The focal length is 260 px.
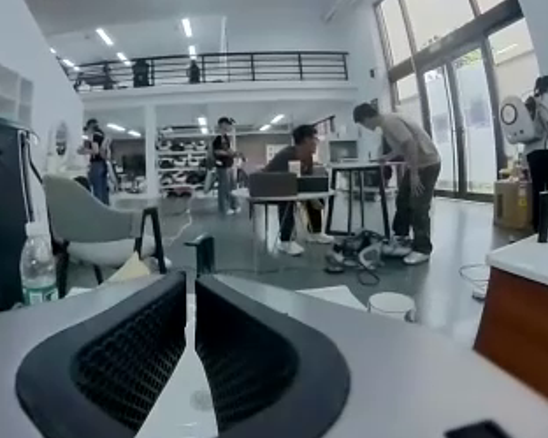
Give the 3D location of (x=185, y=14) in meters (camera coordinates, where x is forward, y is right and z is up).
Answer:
(4.439, -1.733, 4.441)

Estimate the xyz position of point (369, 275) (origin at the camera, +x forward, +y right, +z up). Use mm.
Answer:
(1979, 677, -405)

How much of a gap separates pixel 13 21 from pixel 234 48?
470.5cm

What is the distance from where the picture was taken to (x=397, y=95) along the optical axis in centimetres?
520.9

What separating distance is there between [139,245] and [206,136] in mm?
5051

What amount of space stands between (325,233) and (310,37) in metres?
5.28

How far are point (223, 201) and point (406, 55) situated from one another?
4.58 metres

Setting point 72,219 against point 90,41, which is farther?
point 90,41

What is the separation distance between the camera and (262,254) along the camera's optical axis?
2.39 meters

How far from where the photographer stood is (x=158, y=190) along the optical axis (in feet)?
17.84

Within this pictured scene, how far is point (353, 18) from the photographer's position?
531.4cm

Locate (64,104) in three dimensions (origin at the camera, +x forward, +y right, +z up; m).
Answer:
(2.814, -3.050, 1.571)

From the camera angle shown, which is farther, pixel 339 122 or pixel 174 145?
pixel 339 122

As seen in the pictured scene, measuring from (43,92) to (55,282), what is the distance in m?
3.54

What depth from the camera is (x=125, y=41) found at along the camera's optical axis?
4376 mm

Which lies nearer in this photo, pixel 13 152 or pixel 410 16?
pixel 13 152

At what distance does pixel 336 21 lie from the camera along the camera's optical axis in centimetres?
569.0

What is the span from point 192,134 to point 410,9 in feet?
17.34

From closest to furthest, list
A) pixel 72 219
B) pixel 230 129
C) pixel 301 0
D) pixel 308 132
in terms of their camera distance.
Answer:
pixel 72 219 < pixel 308 132 < pixel 230 129 < pixel 301 0

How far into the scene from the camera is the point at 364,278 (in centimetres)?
193.0

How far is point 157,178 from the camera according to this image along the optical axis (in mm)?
5326

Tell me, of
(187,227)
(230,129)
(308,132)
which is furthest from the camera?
(230,129)

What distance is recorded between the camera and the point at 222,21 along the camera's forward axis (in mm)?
4779
